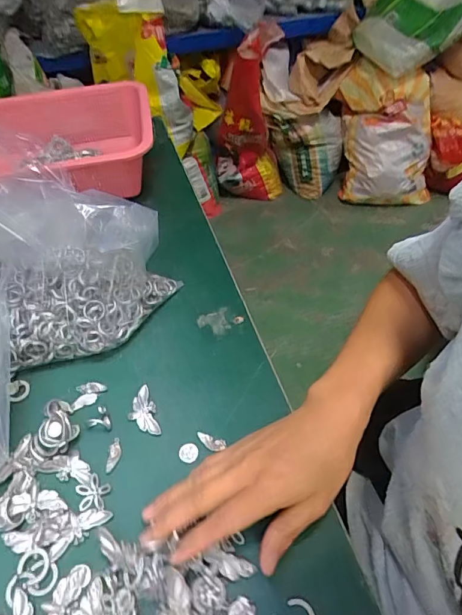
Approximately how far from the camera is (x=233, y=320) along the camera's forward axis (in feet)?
1.455

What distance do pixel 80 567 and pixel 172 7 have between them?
1.663 metres

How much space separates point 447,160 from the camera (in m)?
1.673

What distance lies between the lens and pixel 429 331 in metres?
0.384

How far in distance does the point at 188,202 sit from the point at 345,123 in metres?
1.337

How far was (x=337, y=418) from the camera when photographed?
310 mm

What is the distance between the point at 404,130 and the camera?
160.4 centimetres

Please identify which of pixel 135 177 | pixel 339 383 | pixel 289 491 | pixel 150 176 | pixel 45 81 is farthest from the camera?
pixel 45 81

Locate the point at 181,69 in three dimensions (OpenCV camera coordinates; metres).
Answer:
(-0.183, -0.878, 1.581)

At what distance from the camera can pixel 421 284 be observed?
36.4 centimetres

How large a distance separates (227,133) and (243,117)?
8.2cm

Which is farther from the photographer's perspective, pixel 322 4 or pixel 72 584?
pixel 322 4

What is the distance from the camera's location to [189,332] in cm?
43.9

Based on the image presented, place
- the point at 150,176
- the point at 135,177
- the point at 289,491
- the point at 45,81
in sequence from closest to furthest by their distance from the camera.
the point at 289,491
the point at 135,177
the point at 150,176
the point at 45,81

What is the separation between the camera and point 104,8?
1273mm

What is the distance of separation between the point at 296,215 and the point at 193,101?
1.990 ft

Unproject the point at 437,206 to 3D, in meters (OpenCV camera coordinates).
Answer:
(0.784, -0.383, 1.646)

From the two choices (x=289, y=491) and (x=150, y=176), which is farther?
(x=150, y=176)

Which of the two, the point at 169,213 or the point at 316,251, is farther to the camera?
the point at 316,251

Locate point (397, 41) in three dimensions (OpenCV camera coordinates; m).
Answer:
(0.593, -0.949, 1.532)

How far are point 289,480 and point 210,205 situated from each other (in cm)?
161.2

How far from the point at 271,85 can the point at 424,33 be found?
0.533m

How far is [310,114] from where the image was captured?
1.683 m
